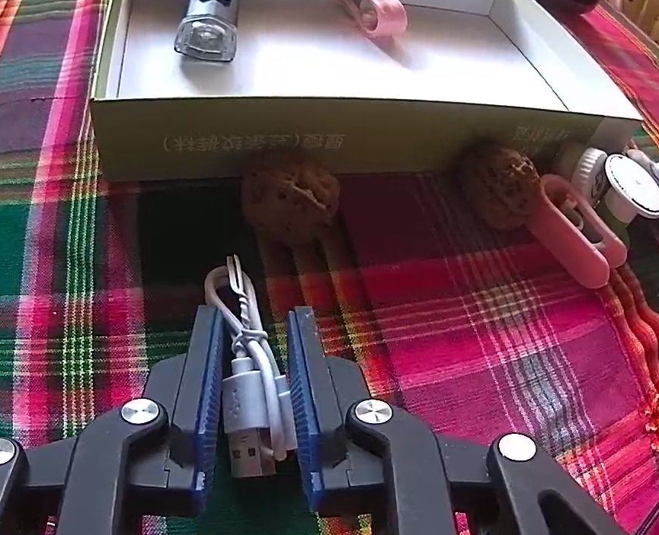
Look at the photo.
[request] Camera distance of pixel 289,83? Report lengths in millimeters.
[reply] 194
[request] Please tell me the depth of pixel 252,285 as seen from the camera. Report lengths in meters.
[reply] 0.135
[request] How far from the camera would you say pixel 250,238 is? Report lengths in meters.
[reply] 0.148
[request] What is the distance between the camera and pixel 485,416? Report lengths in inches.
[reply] 5.2
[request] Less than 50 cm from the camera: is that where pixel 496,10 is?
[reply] yes
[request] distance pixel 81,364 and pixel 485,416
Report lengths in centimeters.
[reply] 11.7
